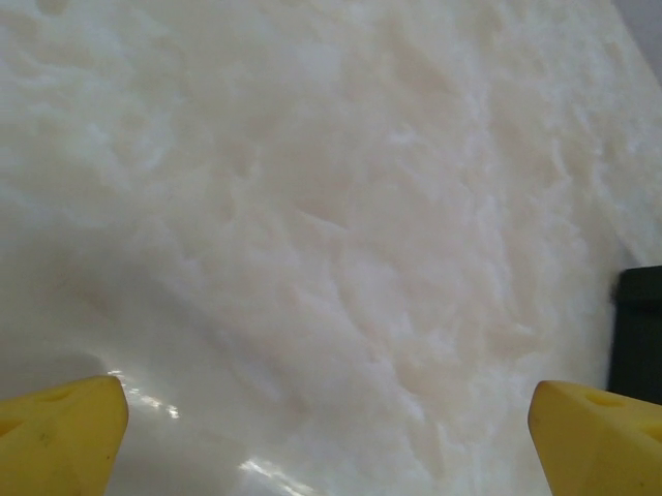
From the camera's viewpoint, the farther of the spot at (x=513, y=74) and the spot at (x=170, y=55) is the spot at (x=513, y=74).
Between the spot at (x=170, y=55) and the spot at (x=513, y=74), the distance is 8 in.
In the comparison between the spot at (x=339, y=469) and the spot at (x=408, y=385), the closer to the camera is the spot at (x=339, y=469).
The camera's distance to the spot at (x=183, y=219) comes out to 5 in.
The camera's distance to the spot at (x=128, y=64) comes out to 5 in.
